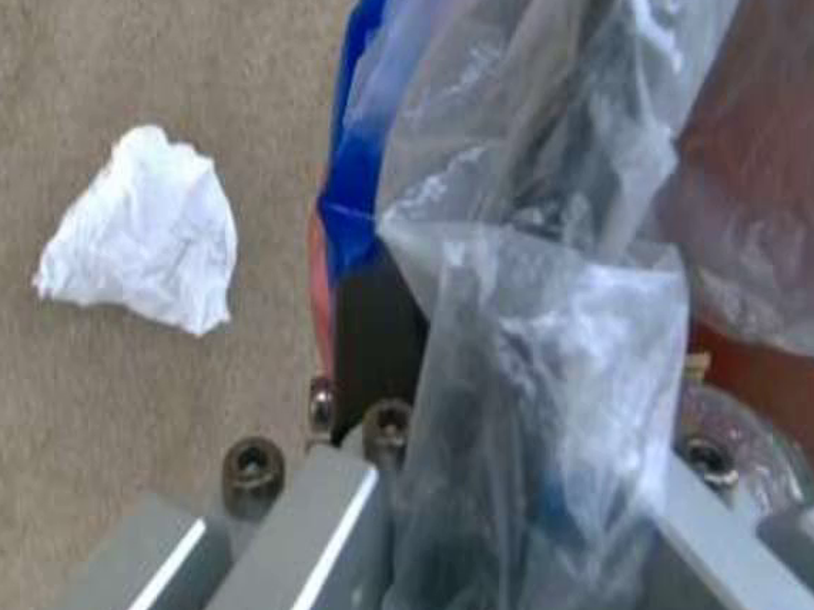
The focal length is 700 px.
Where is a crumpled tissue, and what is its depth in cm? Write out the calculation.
Location: (143, 231)
Edge pixels: (71, 205), (237, 245)
Apparent size = sqrt((237 - 71)^2 + (245 - 205)^2) = 171 px
Real size ≈ 9.8 cm
Depth = focal length * real size / apparent size = 700 * 9.8 / 171 = 40.1 cm
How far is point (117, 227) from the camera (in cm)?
38.6
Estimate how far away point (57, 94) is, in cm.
40.5
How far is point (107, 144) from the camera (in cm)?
41.4
